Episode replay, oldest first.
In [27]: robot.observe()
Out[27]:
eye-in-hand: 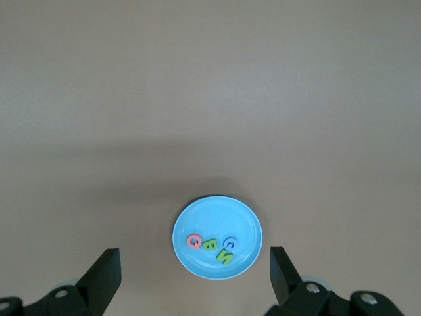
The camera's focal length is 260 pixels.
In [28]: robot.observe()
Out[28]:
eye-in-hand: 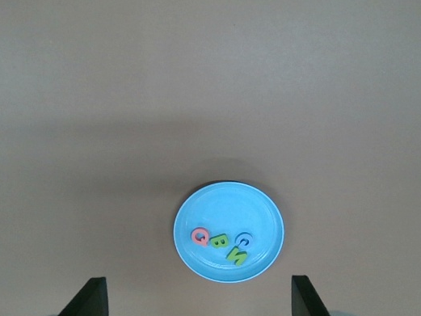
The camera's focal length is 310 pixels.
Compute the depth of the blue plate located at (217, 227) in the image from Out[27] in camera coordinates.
57.7 centimeters

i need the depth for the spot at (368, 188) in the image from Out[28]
55.2 centimeters

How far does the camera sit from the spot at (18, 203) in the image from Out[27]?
56.8 centimeters

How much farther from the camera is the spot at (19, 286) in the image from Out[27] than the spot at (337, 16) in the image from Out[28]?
10.7 centimeters

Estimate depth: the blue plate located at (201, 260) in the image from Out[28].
58.7 centimeters

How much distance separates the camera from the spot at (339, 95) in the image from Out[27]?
53.4 centimeters

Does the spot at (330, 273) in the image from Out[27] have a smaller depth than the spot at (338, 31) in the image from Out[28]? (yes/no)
no

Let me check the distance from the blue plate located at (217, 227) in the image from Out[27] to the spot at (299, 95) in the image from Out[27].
33.9 centimeters

